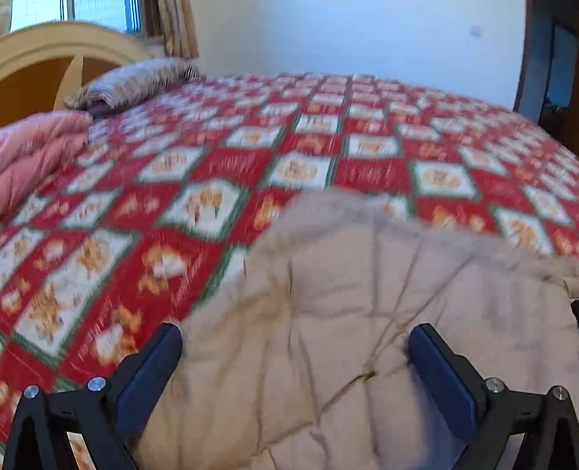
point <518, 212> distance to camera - 0.258 m
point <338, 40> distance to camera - 1.561 m
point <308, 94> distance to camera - 0.686 m
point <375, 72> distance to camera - 1.658 m
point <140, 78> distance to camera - 0.855 m
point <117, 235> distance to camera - 0.256 m
